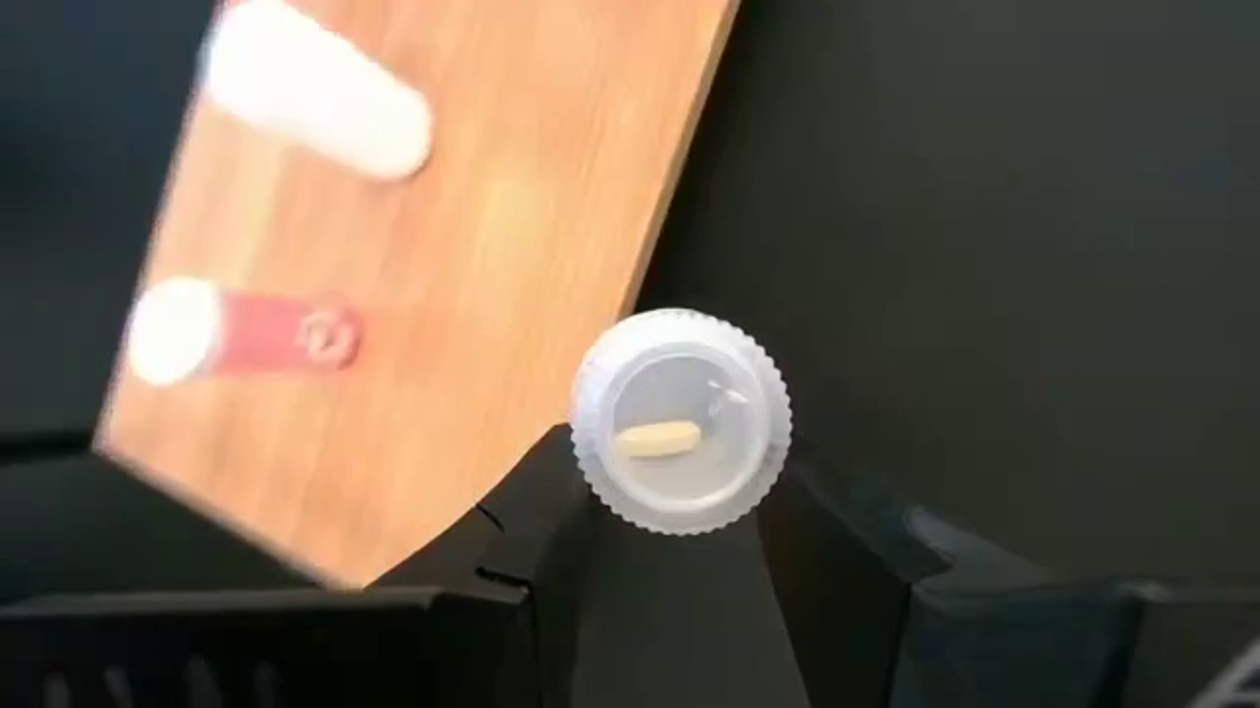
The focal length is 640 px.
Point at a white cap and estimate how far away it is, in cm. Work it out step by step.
Pixel: (676, 374)
Edge pixels: (573, 387), (784, 458)
Size in the image = √((784 - 573)² + (458 - 387)²) = 223 px
True size ≈ 3.2 cm
Distance = focal length × true size / size in the image = 640 × 3.2 / 223 = 9.2 cm
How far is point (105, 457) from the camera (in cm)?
32.6
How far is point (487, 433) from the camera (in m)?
0.207
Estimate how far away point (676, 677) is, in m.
0.235
